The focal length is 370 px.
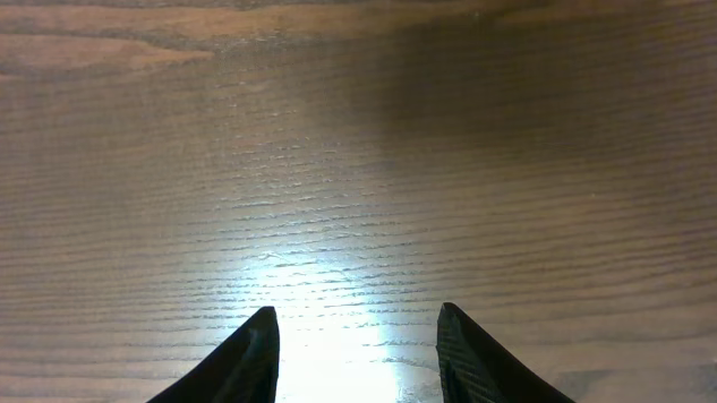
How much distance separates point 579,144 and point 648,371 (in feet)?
0.416

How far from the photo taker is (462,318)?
0.083 meters

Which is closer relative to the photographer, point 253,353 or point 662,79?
point 253,353

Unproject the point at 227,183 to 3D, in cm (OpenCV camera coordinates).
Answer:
(-6.7, -0.9, 18.8)

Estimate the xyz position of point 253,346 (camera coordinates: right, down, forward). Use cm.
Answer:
(-2.1, 2.9, 7.2)

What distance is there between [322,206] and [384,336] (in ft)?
0.253

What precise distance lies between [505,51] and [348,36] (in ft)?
0.248

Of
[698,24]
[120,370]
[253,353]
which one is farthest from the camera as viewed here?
[120,370]

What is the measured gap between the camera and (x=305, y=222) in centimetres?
18.9

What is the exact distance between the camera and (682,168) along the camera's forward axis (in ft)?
0.587

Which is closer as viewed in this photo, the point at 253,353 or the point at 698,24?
the point at 253,353

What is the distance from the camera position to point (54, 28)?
0.590 ft

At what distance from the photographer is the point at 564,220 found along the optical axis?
7.26 inches

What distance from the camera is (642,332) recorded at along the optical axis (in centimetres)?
19.0

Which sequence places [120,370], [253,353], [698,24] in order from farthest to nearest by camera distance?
[120,370]
[698,24]
[253,353]

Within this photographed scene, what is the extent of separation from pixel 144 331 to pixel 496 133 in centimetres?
21.4

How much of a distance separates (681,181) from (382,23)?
0.166 m

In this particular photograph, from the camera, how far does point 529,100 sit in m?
0.177

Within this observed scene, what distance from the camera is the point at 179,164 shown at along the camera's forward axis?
18.7 centimetres

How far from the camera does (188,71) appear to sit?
0.593 ft

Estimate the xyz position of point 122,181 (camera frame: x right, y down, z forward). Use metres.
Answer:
(-0.123, -0.010, 0.190)

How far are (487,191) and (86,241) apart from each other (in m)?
0.212

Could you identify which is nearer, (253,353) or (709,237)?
(253,353)
